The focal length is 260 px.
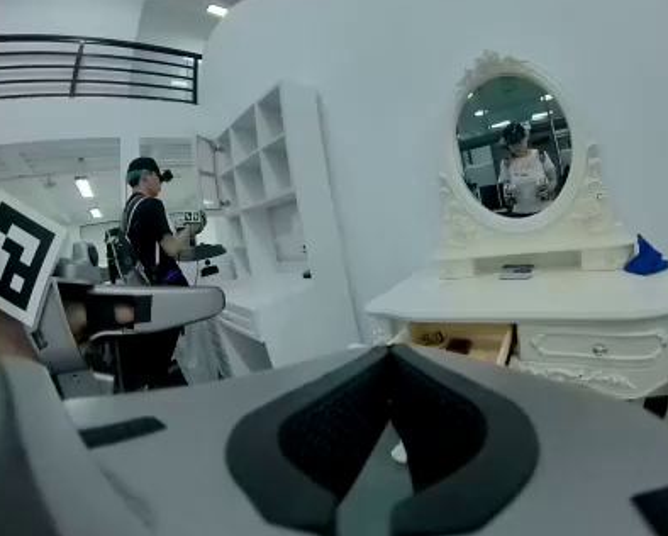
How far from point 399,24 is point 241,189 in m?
1.46

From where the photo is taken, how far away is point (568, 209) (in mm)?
636

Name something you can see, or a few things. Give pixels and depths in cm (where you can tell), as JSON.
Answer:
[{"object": "open drawer", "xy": [460, 341], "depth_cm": 72.2}, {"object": "oval mirror", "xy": [509, 143]}]

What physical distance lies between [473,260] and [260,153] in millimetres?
1328

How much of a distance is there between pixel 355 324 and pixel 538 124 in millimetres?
1417

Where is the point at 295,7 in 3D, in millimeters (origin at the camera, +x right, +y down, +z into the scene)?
(-387, -1837, 1308)

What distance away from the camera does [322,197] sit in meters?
1.41

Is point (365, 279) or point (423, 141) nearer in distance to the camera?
point (423, 141)

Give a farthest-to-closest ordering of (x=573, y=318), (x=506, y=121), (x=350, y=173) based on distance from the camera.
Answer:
(x=350, y=173) > (x=506, y=121) > (x=573, y=318)

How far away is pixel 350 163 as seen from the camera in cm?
131.0

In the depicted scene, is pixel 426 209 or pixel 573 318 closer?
pixel 573 318

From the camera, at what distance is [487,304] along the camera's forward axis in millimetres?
637

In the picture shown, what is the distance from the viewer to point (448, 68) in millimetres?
786

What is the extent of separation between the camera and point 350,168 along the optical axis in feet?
4.33

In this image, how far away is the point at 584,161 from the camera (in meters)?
0.55

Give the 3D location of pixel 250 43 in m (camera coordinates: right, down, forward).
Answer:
(-0.870, -1.952, 1.783)

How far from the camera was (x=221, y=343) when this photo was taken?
1650 mm

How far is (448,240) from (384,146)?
55.2cm
